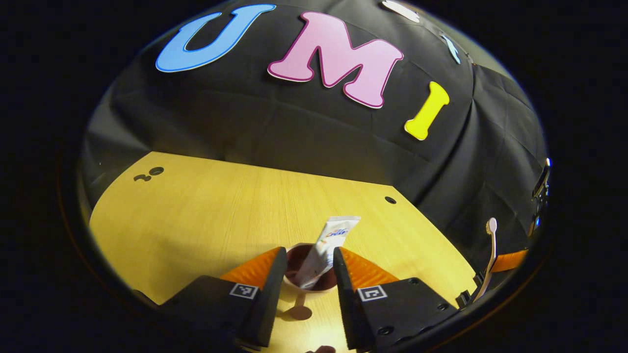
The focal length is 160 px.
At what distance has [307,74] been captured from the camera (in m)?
0.316

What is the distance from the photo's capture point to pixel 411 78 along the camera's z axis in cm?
34.8

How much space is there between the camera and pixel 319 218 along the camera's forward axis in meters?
0.368

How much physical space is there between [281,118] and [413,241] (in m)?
0.560

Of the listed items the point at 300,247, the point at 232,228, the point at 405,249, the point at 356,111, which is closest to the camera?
the point at 300,247

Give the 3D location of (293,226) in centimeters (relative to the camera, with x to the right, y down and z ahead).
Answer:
(-4.3, 10.9, 31.8)

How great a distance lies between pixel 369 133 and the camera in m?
0.485

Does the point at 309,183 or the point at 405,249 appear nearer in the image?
the point at 405,249

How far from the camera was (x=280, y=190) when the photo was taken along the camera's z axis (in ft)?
1.378

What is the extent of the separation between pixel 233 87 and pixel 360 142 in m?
0.439

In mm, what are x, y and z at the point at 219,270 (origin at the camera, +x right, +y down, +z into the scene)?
(-144, 157, 173)

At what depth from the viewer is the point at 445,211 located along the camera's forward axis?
56.2 centimetres

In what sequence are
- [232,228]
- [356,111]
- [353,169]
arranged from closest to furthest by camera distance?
[232,228], [356,111], [353,169]

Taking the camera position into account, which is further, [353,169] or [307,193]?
[353,169]

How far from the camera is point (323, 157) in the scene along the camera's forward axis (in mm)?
524

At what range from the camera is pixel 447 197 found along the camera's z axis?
0.569 meters

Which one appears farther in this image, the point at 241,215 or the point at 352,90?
the point at 352,90

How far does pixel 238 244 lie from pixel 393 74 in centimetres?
65.0

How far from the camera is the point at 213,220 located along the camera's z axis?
25.5 centimetres

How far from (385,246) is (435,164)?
617 mm

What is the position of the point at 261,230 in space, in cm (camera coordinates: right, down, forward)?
(-10.0, 10.9, 28.1)

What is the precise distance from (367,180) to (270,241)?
508mm

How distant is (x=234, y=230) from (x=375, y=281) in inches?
10.33
